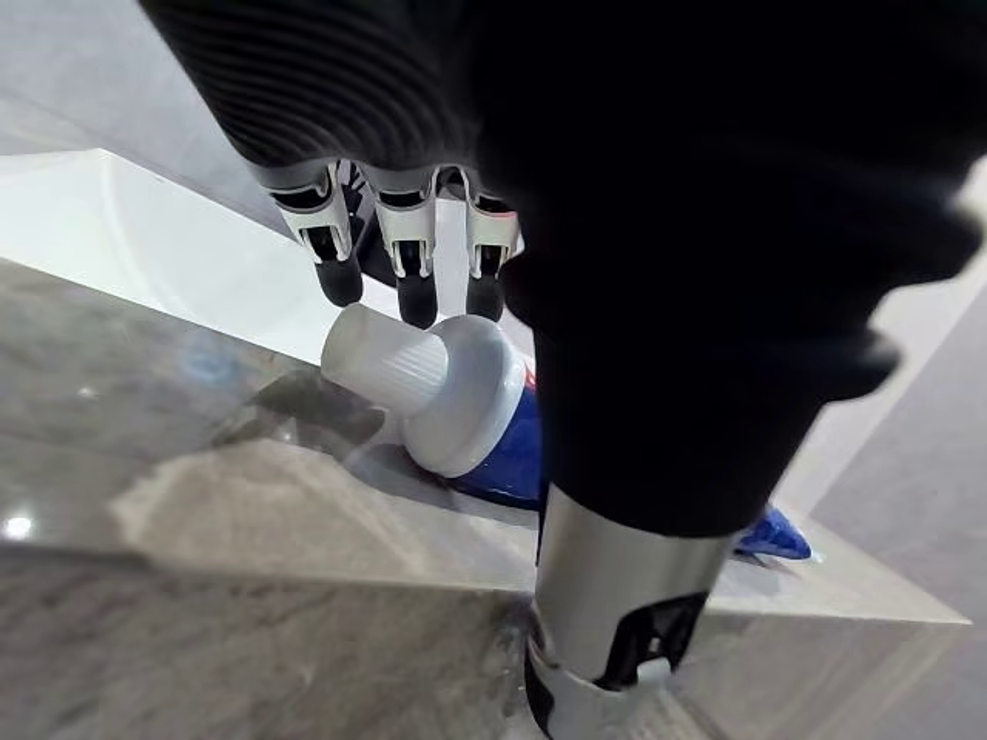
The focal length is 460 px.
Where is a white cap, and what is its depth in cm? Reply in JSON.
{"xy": [392, 363], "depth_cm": 11.2}
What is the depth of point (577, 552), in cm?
6.8
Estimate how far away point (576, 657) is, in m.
0.073
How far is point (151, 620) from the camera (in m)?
0.064
